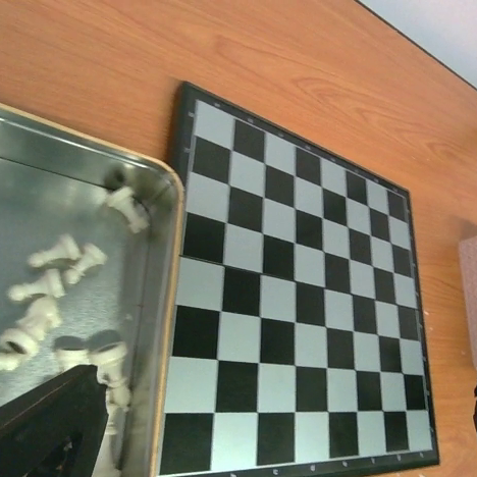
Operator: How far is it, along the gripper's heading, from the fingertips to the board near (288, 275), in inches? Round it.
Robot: Around 8 in to go.
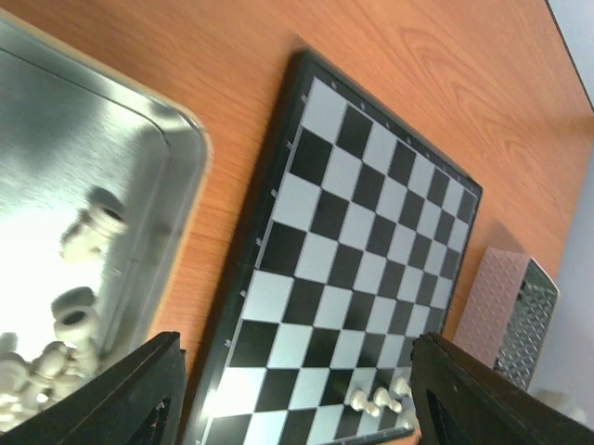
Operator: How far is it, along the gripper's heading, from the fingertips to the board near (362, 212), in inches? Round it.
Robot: Around 7 in to go.
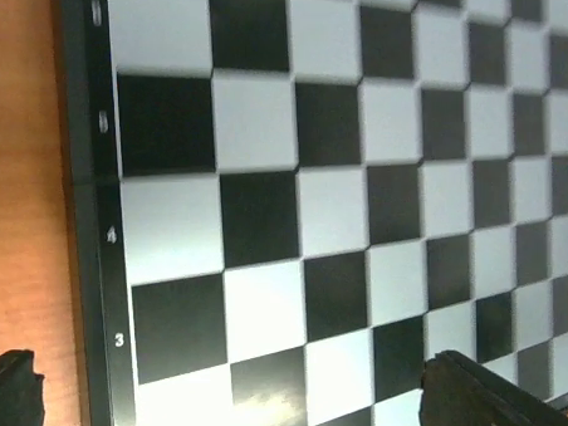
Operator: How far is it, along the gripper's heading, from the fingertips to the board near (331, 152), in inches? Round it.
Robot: Around 4 in to go.
